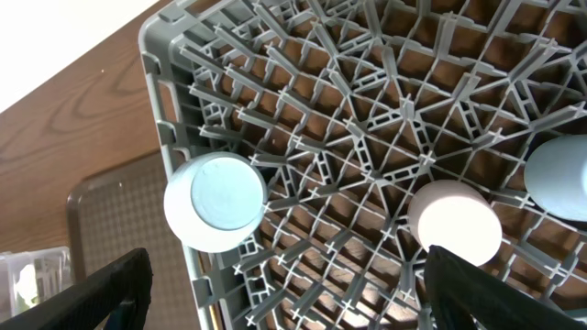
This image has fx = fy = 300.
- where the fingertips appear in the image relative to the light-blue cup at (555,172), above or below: Below.
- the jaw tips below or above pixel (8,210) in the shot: Below.
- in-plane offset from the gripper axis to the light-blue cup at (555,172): 20.6 cm right, 3.1 cm down.
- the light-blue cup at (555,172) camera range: 23.0 cm.
